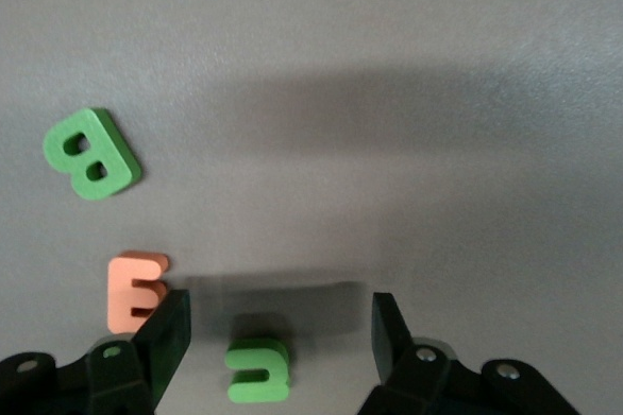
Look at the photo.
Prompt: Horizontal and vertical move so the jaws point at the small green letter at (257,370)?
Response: left: 0.4 inches / down: 0.8 inches

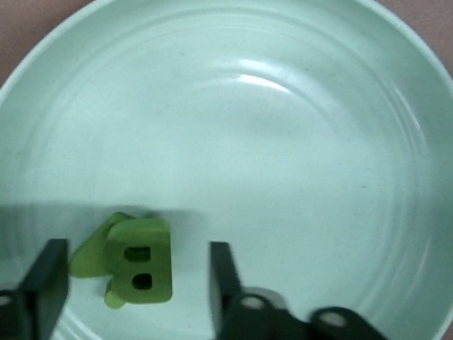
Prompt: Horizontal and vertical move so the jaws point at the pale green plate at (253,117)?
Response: right: 1.8 inches / up: 2.3 inches

